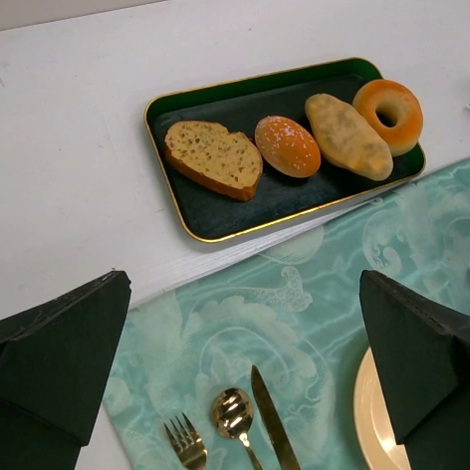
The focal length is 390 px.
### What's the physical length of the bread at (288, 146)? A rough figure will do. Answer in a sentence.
I'd guess 3 inches.

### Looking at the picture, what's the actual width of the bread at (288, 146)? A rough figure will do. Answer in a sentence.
I'd say 2 inches.

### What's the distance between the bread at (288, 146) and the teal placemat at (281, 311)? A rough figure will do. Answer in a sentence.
I get 7 inches.

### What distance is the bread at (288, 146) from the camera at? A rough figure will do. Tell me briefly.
Roughly 16 inches from the viewpoint.

